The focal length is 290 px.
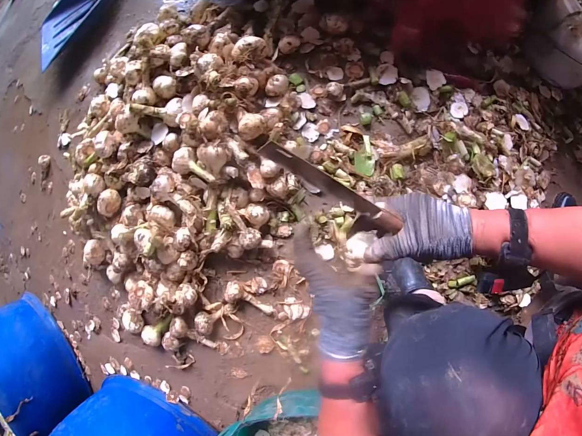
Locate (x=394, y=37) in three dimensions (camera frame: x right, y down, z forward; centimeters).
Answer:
(17.4, -35.1, 44.7)

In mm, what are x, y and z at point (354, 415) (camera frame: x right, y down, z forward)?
(63, 228, 271)

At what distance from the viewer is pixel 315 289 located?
31.9cm

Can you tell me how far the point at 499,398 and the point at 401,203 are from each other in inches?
8.80

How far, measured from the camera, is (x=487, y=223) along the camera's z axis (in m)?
0.244

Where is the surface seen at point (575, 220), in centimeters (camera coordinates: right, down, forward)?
(27.8, -0.7, 18.2)

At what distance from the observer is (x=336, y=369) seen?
28.6 centimetres

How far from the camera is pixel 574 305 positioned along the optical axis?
0.730ft

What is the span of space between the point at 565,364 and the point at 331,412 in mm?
261

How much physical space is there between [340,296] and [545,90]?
0.674 meters

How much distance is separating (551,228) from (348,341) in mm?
250

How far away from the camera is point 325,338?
30.4 centimetres

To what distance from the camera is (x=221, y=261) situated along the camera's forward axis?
60.9cm

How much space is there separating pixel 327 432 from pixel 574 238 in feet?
1.190

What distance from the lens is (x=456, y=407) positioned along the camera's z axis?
0.123 m

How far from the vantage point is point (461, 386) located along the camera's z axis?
0.428ft

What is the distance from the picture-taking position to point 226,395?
24.54 inches
